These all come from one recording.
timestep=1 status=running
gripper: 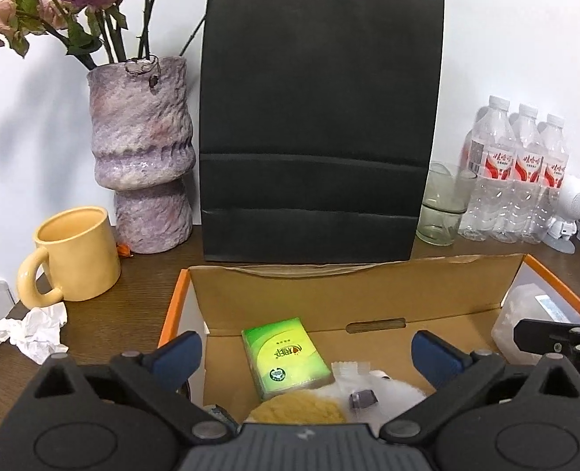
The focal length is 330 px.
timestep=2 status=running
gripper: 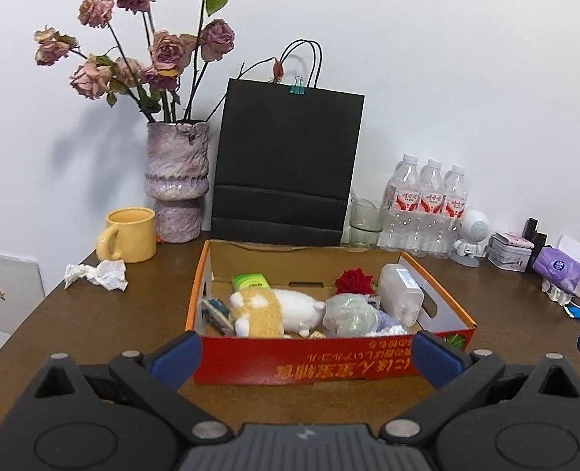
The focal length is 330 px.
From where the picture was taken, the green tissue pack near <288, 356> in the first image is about 229 mm away.
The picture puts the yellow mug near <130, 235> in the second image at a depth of 521 mm.
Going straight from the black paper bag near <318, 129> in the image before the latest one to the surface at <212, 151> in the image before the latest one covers 113 mm.
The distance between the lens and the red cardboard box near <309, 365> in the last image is 316 mm.
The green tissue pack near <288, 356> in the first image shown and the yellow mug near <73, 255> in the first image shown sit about 236 mm from each other.
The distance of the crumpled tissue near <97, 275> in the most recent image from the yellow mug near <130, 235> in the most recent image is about 94 mm.
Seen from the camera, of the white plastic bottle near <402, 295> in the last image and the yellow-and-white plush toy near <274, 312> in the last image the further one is the white plastic bottle.
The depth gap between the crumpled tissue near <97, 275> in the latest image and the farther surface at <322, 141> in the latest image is 120 mm.
